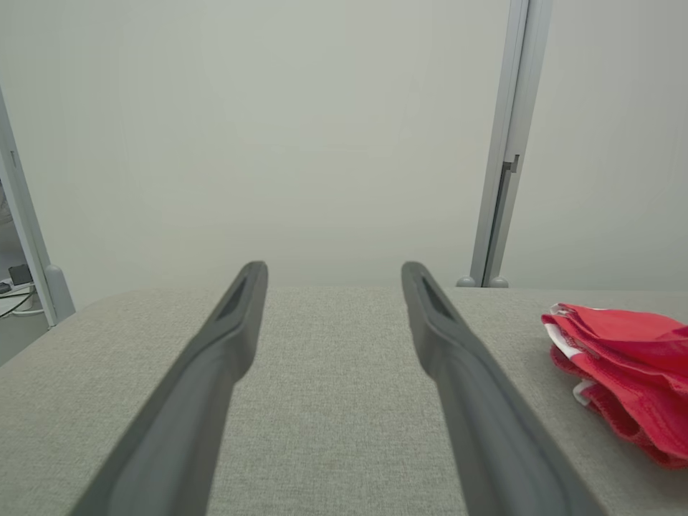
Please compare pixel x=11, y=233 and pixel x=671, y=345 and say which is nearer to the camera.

pixel x=671, y=345

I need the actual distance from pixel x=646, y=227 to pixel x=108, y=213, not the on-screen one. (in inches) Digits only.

46.5

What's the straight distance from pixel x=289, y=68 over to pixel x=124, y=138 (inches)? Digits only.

15.1

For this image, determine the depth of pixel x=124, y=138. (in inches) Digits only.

28.4

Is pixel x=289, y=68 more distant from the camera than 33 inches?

no

